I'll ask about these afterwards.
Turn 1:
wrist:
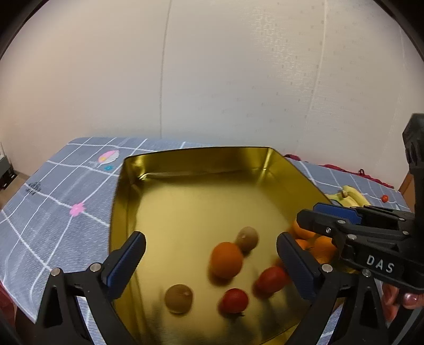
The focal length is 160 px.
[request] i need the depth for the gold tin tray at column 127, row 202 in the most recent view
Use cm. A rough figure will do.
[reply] Looks like 21 cm.
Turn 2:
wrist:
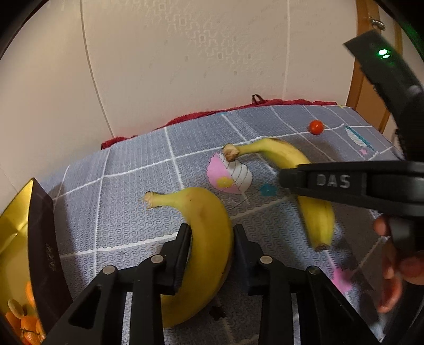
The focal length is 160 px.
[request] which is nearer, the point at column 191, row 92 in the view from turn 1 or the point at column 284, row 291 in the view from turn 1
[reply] The point at column 284, row 291 in the view from turn 1 is nearer the lens.
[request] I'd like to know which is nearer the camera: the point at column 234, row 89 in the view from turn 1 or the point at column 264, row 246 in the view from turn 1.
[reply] The point at column 264, row 246 in the view from turn 1 is the nearer one.
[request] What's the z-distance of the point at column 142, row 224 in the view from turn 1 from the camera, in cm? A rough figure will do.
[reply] Estimated at 19 cm.
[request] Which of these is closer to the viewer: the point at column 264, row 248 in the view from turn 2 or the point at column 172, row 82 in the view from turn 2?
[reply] The point at column 264, row 248 in the view from turn 2 is nearer.
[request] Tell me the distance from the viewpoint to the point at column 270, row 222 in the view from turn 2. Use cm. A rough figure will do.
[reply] Close to 14 cm.
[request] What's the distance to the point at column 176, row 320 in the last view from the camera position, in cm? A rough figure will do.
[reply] The depth is 7 cm.
